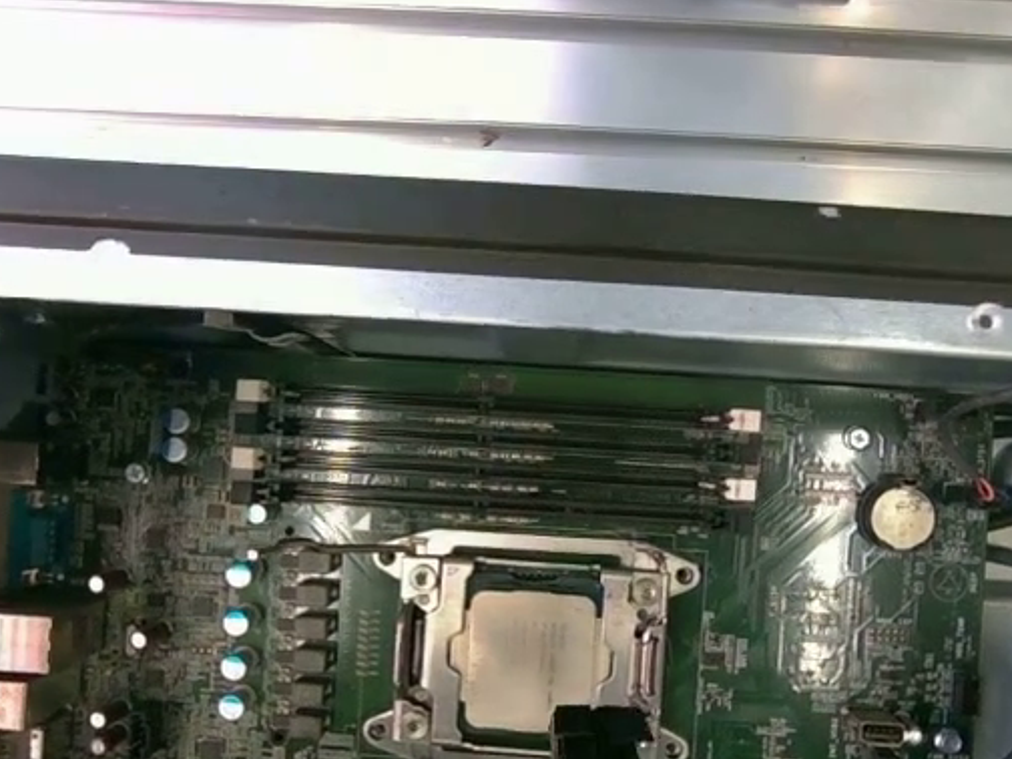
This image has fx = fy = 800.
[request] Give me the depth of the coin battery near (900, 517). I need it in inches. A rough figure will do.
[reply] about 10 inches
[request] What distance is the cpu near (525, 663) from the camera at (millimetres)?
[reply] about 248 millimetres
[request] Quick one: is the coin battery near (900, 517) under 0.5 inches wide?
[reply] no
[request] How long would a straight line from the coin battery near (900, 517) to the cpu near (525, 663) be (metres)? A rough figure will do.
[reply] about 0.13 metres
